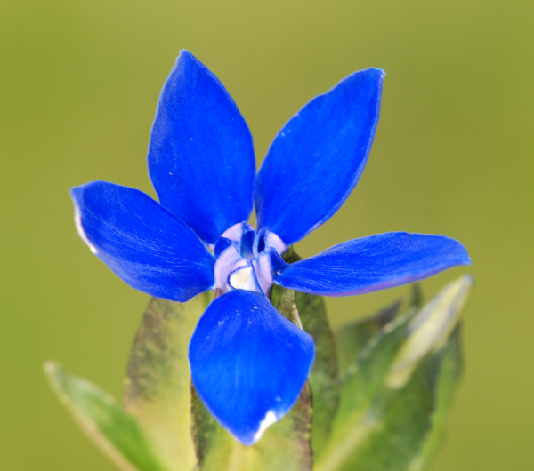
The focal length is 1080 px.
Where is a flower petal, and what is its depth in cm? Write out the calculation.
Pixel: (374, 264)
Endpoints: (274, 280), (465, 250)
Size in pixels = √((465 - 274)² + (280 - 250)²) = 193 px
Physical size ≈ 1.0 cm
Distance from the camera = focal length · physical size / size in pixels = 1080 · 1.0 / 193 = 5.6 cm
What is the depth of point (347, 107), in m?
0.06
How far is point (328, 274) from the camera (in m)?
0.06
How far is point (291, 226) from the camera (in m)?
0.06
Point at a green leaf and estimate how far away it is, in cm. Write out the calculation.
Pixel: (321, 361)
Endpoints: (291, 247), (319, 455)
Size in pixels = √((319 - 291)² + (455 - 247)²) = 210 px
Physical size ≈ 1.2 cm
Distance from the camera = focal length · physical size / size in pixels = 1080 · 1.2 / 210 = 6.2 cm
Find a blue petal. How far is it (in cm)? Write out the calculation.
Pixel: (201, 152)
Endpoints: (183, 51), (214, 243)
Size in pixels = √((214 - 183)² + (243 - 51)²) = 194 px
Physical size ≈ 1.1 cm
Distance from the camera = focal length · physical size / size in pixels = 1080 · 1.1 / 194 = 6.1 cm
